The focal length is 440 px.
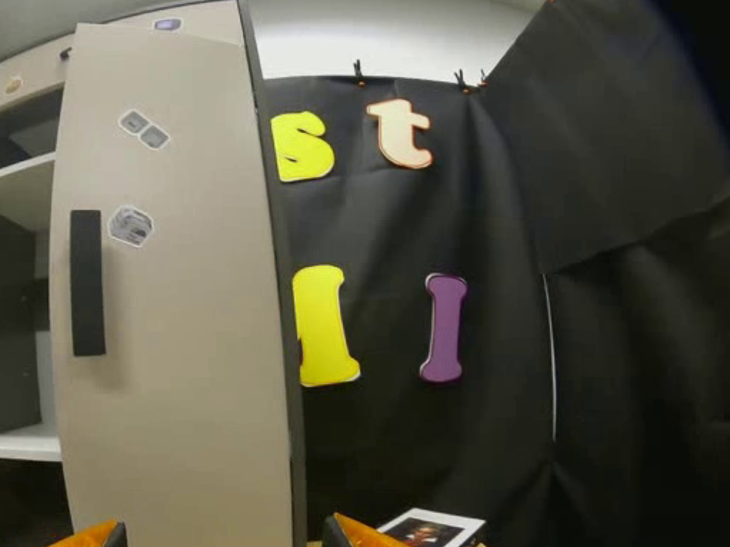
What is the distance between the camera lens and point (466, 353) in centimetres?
104.0

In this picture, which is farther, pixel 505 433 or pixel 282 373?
pixel 505 433

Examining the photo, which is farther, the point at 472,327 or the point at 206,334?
the point at 472,327

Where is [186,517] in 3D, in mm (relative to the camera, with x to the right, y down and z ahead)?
(-148, 244, 301)

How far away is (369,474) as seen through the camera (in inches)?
36.16

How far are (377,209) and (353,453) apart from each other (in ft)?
2.191

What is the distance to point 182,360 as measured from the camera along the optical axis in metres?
0.353

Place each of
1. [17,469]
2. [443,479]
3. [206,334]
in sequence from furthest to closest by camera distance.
[443,479] → [17,469] → [206,334]

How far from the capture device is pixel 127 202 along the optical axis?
0.365 metres

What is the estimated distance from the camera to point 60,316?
0.967ft

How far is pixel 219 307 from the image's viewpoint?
1.299 ft

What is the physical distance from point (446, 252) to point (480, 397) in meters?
0.413

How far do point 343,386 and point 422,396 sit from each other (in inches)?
7.78

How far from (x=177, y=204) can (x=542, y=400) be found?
3.389 feet

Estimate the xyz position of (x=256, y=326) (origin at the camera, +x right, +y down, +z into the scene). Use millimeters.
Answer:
(-106, 59, 410)

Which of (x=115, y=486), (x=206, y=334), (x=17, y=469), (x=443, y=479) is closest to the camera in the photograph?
(x=115, y=486)

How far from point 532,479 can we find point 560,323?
0.471m

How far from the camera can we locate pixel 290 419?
39.8 centimetres

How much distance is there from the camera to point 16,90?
499mm

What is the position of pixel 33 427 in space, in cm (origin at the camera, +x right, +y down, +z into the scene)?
(-61.0, 30.7, 58.2)

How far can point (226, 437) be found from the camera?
13.86 inches

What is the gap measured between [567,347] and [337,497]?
751mm
